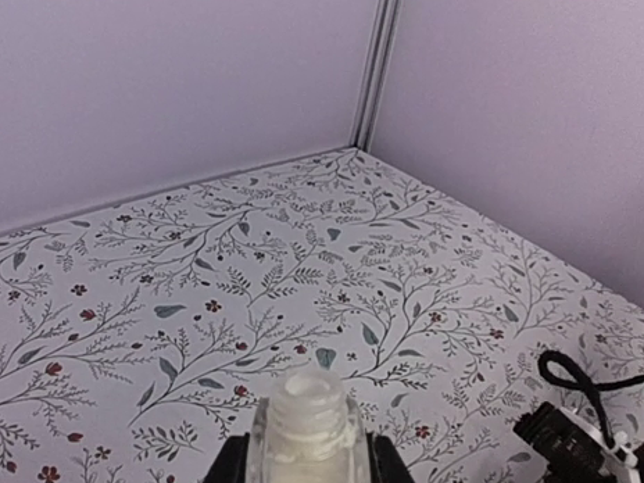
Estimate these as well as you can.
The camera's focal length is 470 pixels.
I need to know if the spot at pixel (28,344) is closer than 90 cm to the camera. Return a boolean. true
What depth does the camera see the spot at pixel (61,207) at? approx. 54.9 cm
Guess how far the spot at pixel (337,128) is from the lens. approx. 89.9 cm
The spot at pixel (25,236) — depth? approx. 49.2 cm
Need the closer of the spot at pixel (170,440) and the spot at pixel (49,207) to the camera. the spot at pixel (170,440)
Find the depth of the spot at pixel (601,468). approx. 21.2 cm
